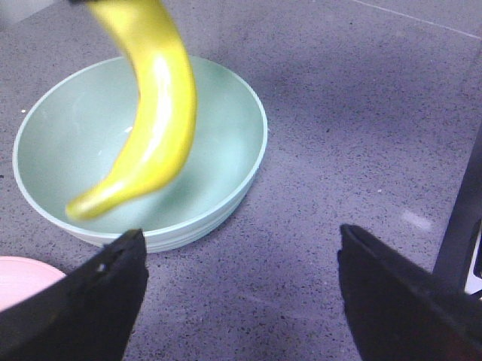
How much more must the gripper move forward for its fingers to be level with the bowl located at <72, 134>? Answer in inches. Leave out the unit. 9.1
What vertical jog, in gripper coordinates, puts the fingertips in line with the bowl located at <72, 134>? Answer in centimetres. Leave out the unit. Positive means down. 2.1
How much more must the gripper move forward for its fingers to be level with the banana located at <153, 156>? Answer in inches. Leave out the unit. 4.0
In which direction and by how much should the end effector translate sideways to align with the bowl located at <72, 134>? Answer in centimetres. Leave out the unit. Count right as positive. -15.0
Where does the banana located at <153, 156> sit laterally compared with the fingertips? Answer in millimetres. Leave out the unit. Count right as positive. -48
